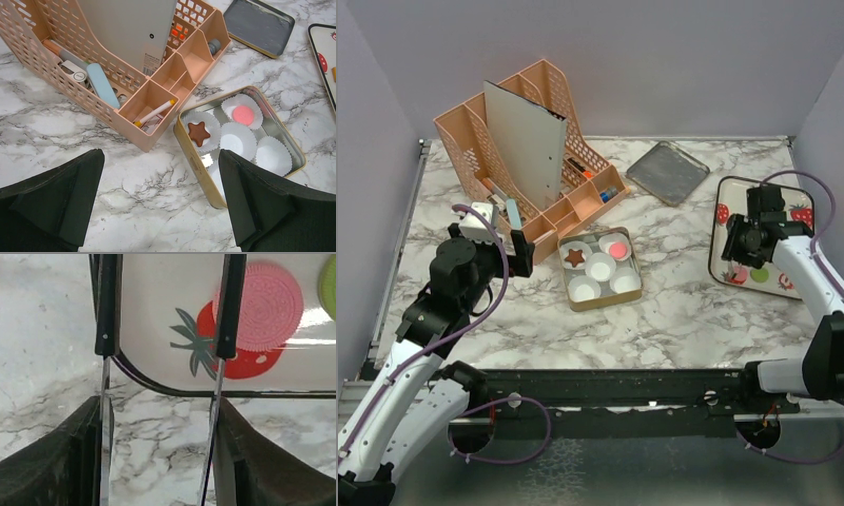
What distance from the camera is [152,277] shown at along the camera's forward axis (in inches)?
8.37

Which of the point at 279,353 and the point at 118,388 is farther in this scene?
the point at 118,388

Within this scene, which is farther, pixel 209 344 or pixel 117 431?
pixel 117 431

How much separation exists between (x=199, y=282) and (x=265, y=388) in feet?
0.212

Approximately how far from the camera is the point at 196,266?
20.8 centimetres

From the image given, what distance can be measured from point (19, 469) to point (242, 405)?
0.567 ft

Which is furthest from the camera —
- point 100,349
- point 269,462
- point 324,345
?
point 324,345

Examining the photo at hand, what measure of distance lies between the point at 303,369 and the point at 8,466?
17.2 centimetres

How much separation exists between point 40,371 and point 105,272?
143mm

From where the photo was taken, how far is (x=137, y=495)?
277 millimetres

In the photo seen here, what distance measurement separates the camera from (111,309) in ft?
0.392

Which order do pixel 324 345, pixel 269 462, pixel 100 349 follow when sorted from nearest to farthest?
pixel 269 462
pixel 100 349
pixel 324 345

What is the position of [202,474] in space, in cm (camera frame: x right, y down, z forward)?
(2.1, 5.7, 26.2)

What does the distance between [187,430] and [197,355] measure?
0.050 metres

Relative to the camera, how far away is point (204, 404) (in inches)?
9.59

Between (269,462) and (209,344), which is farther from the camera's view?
(209,344)

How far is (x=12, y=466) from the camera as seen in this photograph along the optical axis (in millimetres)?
87

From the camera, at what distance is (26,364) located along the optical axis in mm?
246

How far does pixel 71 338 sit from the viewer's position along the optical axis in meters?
0.236

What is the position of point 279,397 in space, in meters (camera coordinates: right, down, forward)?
(0.057, 0.009, 0.218)

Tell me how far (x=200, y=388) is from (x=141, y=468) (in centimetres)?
7.6

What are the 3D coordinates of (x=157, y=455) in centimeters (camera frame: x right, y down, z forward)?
(-0.6, 4.6, 26.2)

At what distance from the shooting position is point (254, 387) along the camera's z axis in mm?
220
